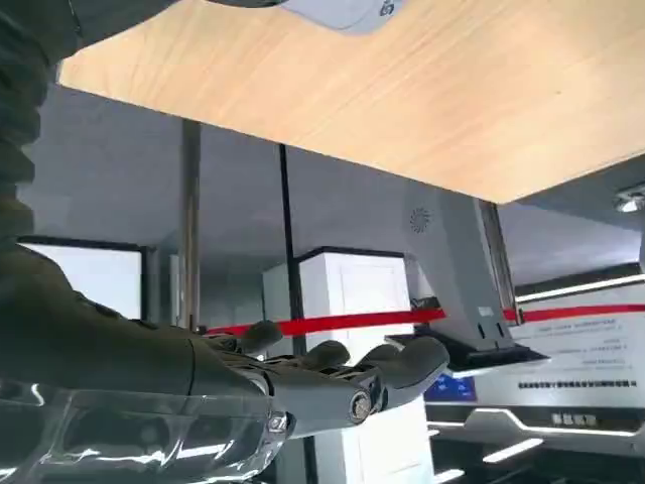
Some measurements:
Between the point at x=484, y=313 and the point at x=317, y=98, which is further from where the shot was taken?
The point at x=484, y=313
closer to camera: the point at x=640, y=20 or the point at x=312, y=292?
The point at x=640, y=20
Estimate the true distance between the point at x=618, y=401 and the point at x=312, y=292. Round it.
Approximately 4.49 metres
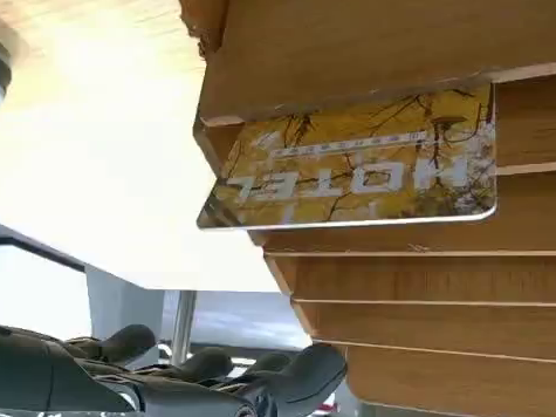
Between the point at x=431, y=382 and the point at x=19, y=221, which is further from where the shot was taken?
The point at x=19, y=221
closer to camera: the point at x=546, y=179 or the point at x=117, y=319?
The point at x=546, y=179
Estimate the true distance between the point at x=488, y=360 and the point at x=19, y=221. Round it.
Approximately 0.45 metres
